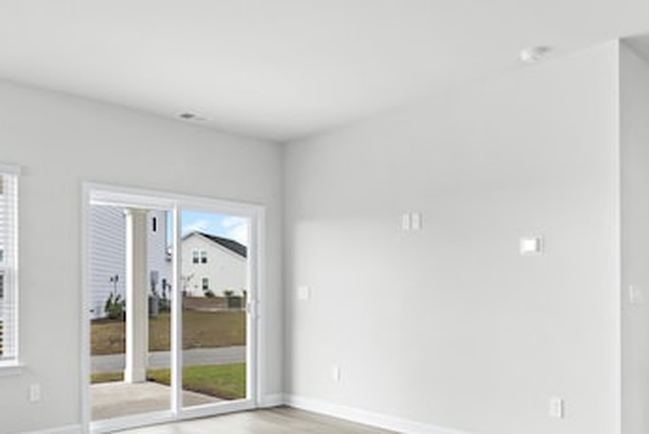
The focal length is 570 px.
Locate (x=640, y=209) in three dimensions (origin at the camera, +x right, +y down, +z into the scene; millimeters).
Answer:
(2153, -29, 4162)

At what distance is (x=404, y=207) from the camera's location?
5.18 meters

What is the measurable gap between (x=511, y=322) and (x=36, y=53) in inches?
153

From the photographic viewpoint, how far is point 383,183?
5.36m

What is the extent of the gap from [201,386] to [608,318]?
12.2 ft

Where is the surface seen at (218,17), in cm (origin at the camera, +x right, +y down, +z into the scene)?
(-64, -117, 350)

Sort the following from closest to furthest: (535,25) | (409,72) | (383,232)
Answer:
(535,25), (409,72), (383,232)

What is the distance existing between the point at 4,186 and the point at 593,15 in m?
4.18

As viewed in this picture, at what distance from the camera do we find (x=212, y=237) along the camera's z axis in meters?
5.74

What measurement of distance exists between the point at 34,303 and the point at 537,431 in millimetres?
3903

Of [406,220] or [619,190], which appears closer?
[619,190]

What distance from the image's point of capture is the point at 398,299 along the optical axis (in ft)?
16.7

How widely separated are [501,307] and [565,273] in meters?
0.53

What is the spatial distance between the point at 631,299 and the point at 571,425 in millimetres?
938

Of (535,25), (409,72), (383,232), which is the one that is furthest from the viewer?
(383,232)

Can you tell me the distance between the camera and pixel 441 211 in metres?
4.90

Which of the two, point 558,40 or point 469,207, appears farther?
point 469,207

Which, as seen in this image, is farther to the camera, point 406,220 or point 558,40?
point 406,220

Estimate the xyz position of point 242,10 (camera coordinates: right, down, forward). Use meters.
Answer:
(-0.48, -1.18, 3.43)

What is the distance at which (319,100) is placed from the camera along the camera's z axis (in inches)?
198

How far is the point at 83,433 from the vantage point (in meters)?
4.42

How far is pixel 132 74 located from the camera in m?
4.32

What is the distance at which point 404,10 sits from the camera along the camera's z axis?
3.49 meters
